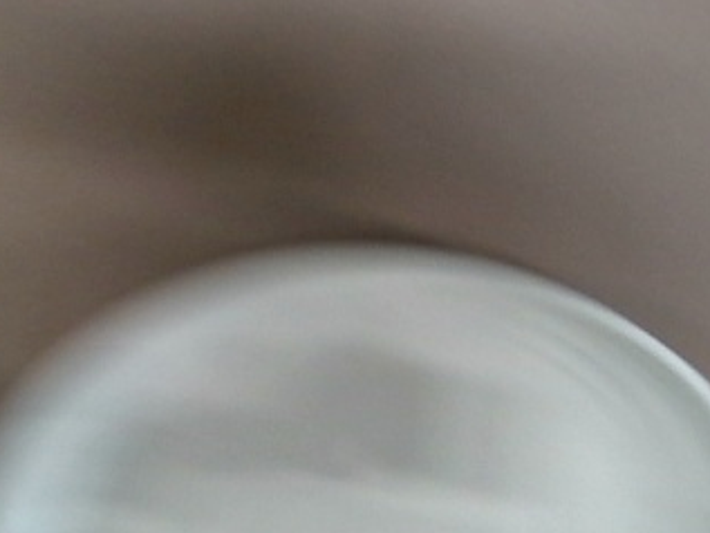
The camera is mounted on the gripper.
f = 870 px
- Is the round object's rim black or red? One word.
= White
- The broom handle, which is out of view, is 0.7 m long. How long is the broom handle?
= The broom handle is 0.7 m long.
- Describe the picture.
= A blurry close-up shows part of a pale, round, rimmed object against a plain brownish surface.
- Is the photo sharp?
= No, the whole photo is quite blurry.
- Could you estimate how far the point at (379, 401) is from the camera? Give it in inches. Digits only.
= 8.3
